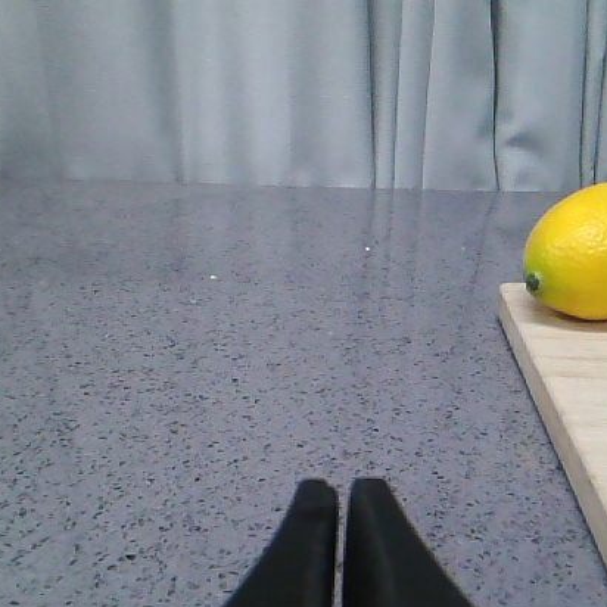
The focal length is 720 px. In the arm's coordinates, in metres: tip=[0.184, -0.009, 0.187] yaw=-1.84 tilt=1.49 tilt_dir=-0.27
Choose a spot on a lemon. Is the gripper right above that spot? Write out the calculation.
Lemon: pixel (606, 251)
Where the gripper would land: below the image
Offset right in the image ≈ 0.126 m
Offset up in the image ≈ 0.228 m
Image right, in the arm's axes = (cos(yaw), sin(yaw)) = (cos(-1.84), sin(-1.84)) = (-0.266, -0.964)
Image up, in the arm's axes = (-sin(yaw), cos(yaw)) = (0.964, -0.266)
Move = offset right × image right + offset up × image up = 0.126 × (-0.266, -0.964) + 0.228 × (0.964, -0.266) = (0.186, -0.182) m
New position = tip + move = (0.184, -0.009) + (0.186, -0.182) = (0.370, -0.191) m
Length of the move = √(0.186² + (-0.182)²) = 0.260 m
Lined up (within 0.02 m)? 0.260 ≥ 0.02, so no
